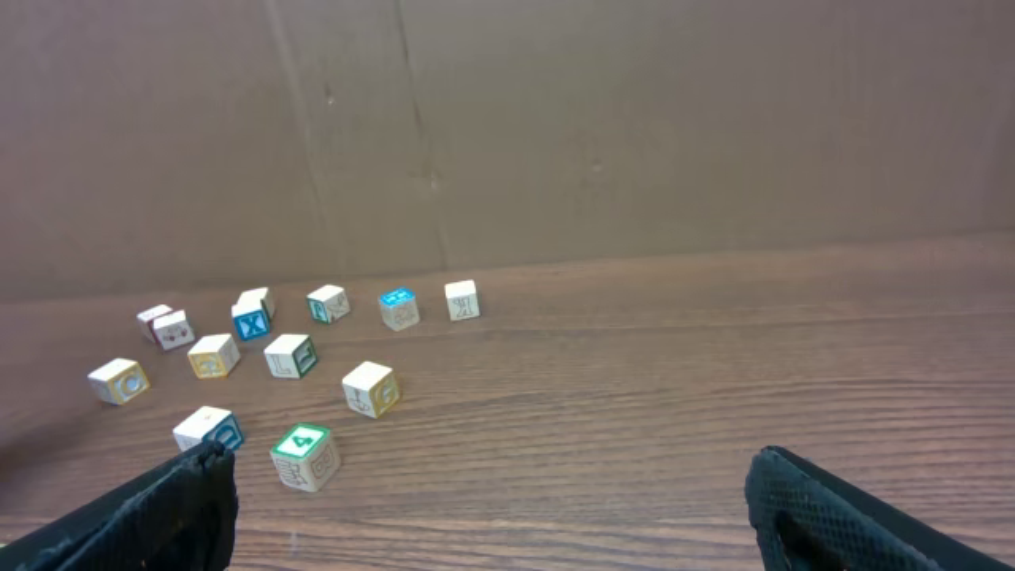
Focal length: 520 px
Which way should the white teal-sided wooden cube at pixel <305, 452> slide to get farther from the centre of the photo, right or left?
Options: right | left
left
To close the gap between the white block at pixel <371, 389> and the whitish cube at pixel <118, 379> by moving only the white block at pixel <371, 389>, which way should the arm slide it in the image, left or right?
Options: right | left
left
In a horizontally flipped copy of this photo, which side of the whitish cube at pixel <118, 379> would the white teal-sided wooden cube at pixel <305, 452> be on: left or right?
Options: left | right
left
